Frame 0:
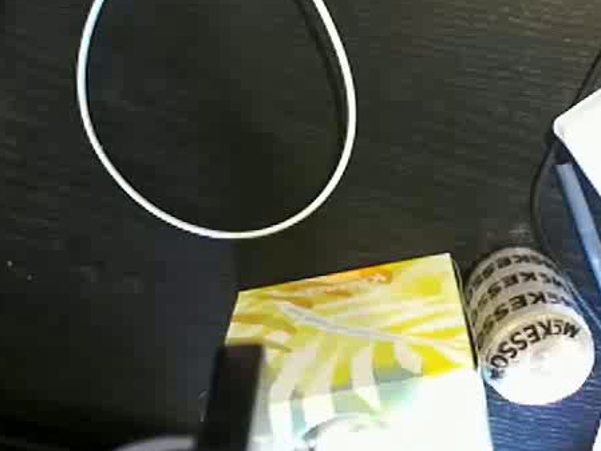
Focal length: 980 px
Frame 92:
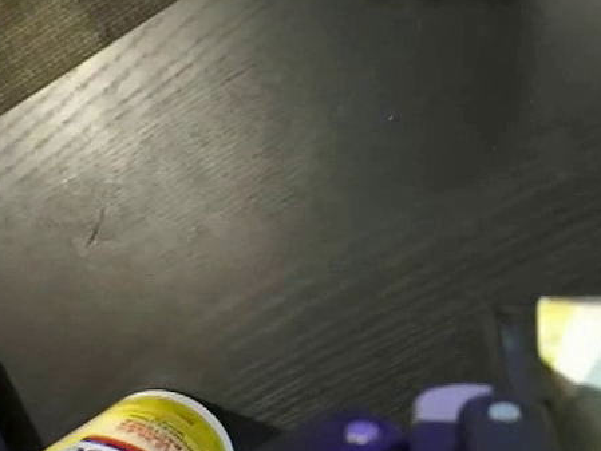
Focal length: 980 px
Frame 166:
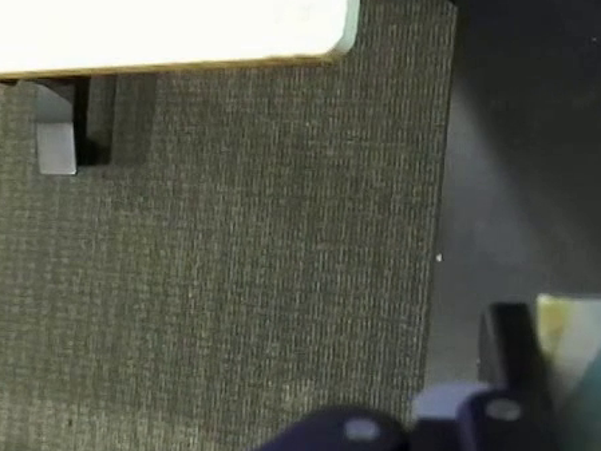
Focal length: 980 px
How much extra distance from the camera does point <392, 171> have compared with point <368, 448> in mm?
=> 1244
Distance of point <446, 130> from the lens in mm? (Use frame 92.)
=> 630
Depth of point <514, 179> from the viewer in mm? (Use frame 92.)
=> 622
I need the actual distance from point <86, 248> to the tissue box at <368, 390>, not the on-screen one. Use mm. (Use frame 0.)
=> 196
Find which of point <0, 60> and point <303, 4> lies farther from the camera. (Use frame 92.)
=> point <0, 60>
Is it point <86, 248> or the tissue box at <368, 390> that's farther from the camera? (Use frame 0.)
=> point <86, 248>
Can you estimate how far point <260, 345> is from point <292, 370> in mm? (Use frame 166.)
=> 66
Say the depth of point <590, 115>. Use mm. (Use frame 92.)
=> 607
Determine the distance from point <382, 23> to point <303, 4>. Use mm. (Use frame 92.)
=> 53
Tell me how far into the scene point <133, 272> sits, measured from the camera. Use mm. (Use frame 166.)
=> 1585
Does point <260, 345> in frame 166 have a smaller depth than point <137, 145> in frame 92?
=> No
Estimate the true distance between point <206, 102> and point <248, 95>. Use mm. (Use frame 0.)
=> 21
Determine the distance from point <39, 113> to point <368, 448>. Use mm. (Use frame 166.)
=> 1610
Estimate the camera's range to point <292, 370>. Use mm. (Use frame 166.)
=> 1421
